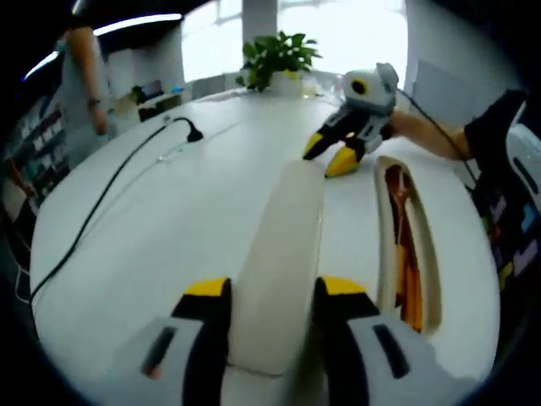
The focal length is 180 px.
1. Find the depth of the point at (x=319, y=275).
(A) 8.7 cm (B) 12.4 cm
(B)
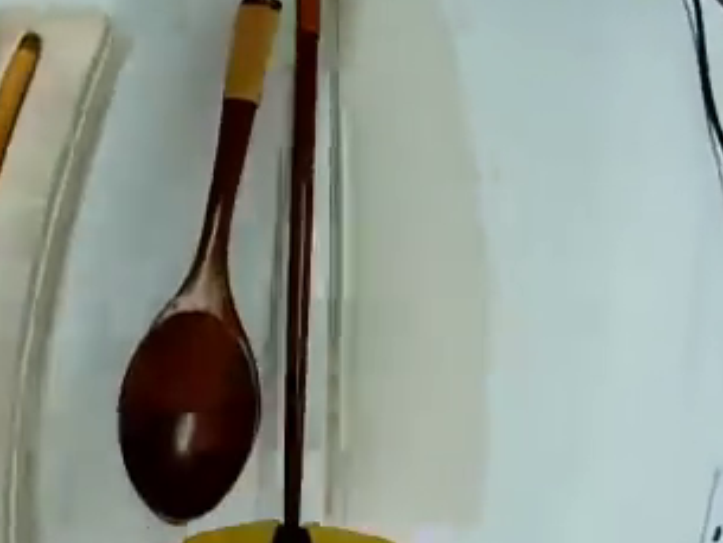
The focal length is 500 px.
2. Find the depth of the point at (x=325, y=411).
(A) 15.1 cm (B) 7.5 cm
(A)
